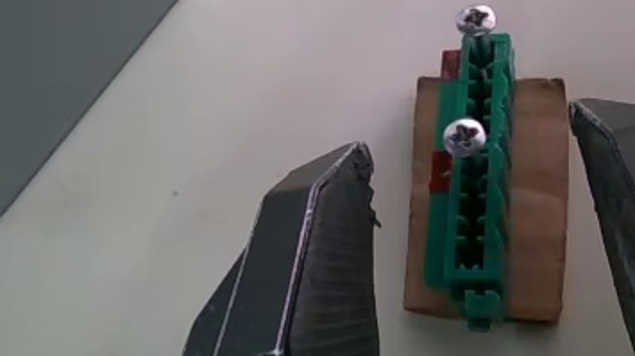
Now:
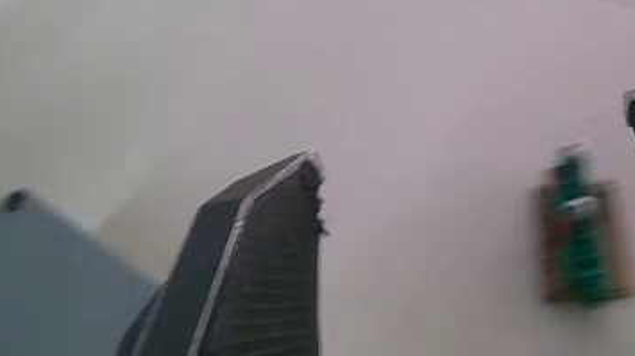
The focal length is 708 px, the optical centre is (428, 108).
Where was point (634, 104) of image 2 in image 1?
on the gripper
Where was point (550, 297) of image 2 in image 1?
out of view
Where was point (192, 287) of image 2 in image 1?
on the gripper
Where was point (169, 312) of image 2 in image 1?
on the gripper
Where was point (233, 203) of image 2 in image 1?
on the gripper
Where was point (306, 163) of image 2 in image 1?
on the gripper
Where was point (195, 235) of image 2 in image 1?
on the gripper
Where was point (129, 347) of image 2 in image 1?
on the gripper
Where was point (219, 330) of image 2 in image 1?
on the gripper
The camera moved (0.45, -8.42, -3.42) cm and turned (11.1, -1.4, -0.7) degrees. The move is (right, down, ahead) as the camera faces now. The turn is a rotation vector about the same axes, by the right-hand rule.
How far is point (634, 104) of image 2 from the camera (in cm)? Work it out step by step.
Match in image 1: it moves with the camera, so can't triangulate
Depth by eye: about 9.7 cm
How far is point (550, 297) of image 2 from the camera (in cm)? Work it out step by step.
Match in image 1: out of view, so can't triangulate
Depth by eye: about 19.7 cm
